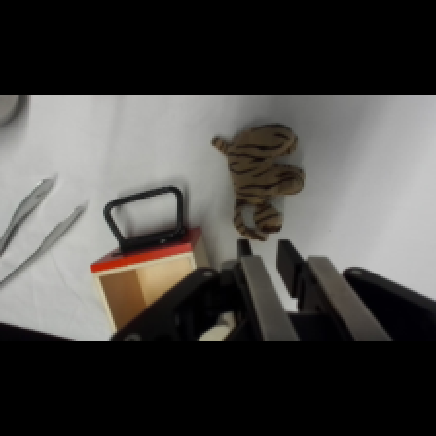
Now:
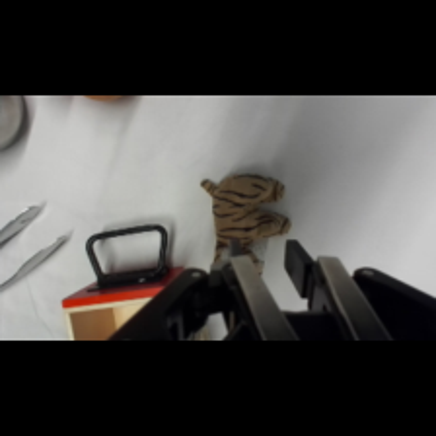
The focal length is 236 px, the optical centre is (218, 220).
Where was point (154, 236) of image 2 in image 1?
[170, 198]
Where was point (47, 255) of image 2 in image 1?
[67, 227]
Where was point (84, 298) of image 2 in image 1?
[111, 262]
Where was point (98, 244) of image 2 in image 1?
[115, 210]
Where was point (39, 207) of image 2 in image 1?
[52, 179]
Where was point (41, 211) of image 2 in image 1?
[54, 183]
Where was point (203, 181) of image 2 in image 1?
[214, 140]
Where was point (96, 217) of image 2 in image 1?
[109, 184]
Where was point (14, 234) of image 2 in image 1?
[32, 209]
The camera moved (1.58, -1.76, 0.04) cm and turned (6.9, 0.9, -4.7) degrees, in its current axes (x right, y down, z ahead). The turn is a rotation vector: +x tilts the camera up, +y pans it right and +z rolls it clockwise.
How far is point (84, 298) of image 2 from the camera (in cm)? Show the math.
In image 1: (111, 262)
Lens distortion: small
Without the rotation = (111, 262) rotated by (-6.9, -0.9, 4.7) degrees = (99, 283)
Parallax in x = 99 - 84 = 15 px
Pixels from centre = 99 - 218 = -119 px
Depth = (focal length · move right - pixels from centre · move ahead) / parallax = (236 · 1.58 - (-119) · 0.04) / 15 = (372.88 - (-4.76)) / 15 = 377.64 / 15 = 25.2 cm
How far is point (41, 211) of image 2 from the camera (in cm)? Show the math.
In image 1: (54, 183)
Lens distortion: small
Without the rotation = (54, 183) rotated by (-6.9, -0.9, 4.7) degrees = (53, 198)
Parallax in y = 198 - 211 = -13 px
Pixels from centre = 198 - 220 = -22 px
Depth = (focal length · move down - pixels from centre · move ahead) / parallax = (236 · (-1.76) - (-22) · 0.04) / (-13) = (-415.36 - (-0.88)) / (-13) = -414.48 / (-13) = 31.9 cm
